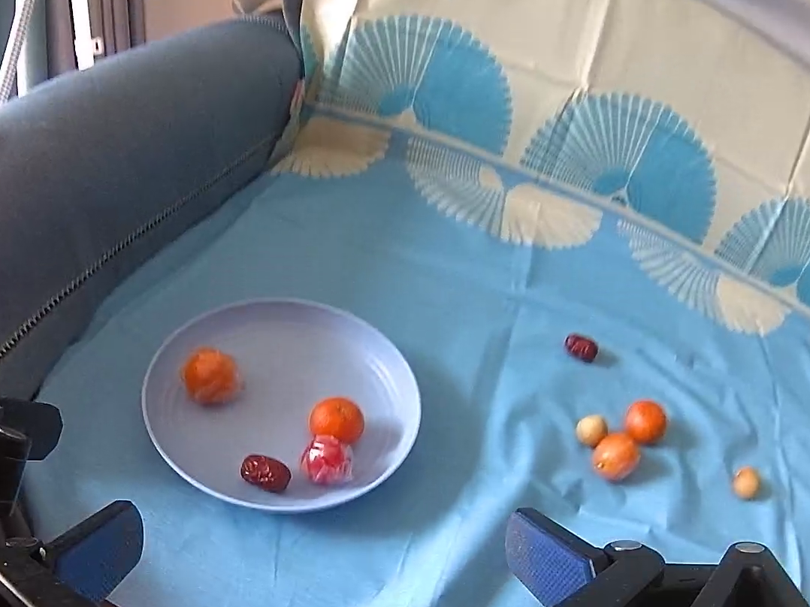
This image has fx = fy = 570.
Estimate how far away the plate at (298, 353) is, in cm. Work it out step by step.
True size ≈ 19.4 cm
Edges: (142, 406), (420, 406)
Size in pixels = 420 − 142 = 278 px
Depth = focal length × true size / size in pixels = 570 × 19.4 / 278 = 39.8 cm
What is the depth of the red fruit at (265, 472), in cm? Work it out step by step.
True size ≈ 3.3 cm
Edges: (242, 462), (288, 482)
Size in pixels = √((288 − 242)² + (482 − 462)²) = 50 px
Depth = focal length × true size / size in pixels = 570 × 3.3 / 50 = 37.6 cm
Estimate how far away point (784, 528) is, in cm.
35.5
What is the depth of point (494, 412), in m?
0.430
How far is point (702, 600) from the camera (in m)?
0.065
